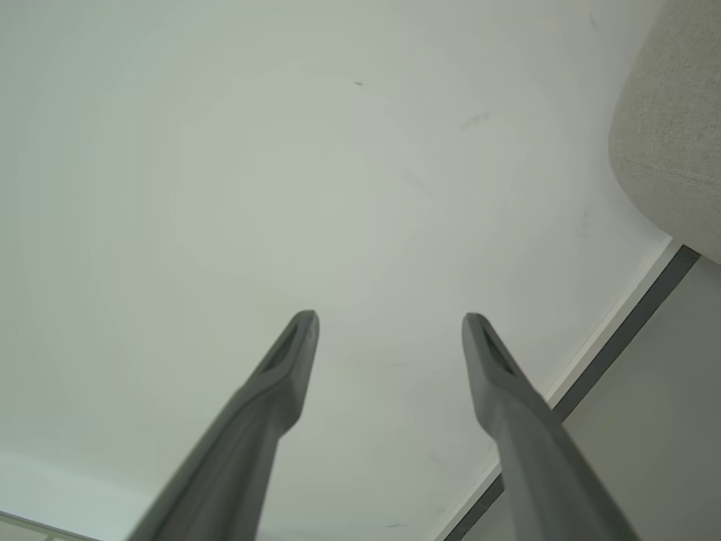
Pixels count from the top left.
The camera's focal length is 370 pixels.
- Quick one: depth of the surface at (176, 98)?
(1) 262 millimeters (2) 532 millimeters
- (2) 532 millimeters
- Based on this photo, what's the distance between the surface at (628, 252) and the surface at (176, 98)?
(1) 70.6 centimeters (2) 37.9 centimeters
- (1) 70.6 centimeters
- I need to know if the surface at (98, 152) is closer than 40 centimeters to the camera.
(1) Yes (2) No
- (2) No
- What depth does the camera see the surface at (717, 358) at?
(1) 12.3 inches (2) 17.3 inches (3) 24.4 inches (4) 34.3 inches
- (2) 17.3 inches
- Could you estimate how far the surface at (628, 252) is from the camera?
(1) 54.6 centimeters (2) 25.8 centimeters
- (1) 54.6 centimeters
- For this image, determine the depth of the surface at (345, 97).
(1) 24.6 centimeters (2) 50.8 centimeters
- (2) 50.8 centimeters
